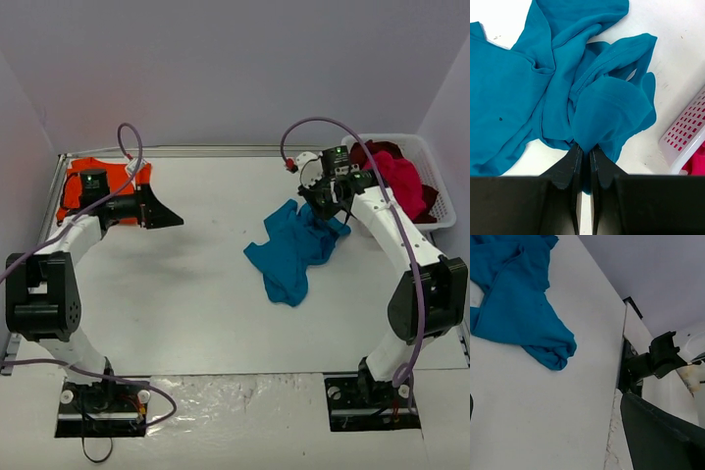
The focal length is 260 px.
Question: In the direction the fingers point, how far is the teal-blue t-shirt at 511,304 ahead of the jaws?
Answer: 9.3 inches

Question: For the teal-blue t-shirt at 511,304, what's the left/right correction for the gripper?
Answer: left by 2.4 inches

